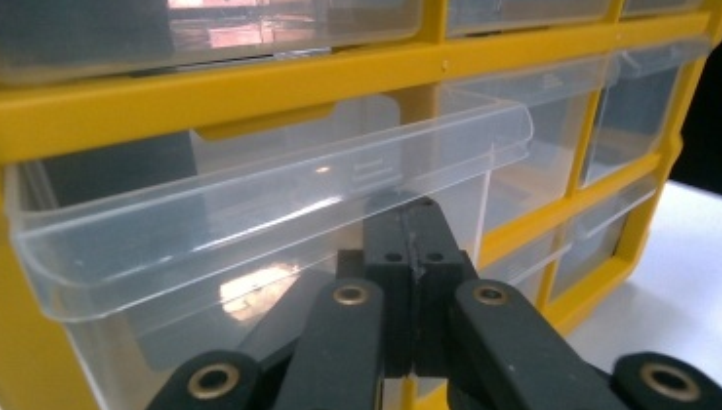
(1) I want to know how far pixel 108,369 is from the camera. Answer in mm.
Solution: About 82 mm
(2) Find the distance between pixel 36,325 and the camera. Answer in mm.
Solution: About 89 mm
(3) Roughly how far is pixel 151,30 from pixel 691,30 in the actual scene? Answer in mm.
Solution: About 306 mm
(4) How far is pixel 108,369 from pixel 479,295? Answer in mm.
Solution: About 73 mm
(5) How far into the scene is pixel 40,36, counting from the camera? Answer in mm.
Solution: About 80 mm
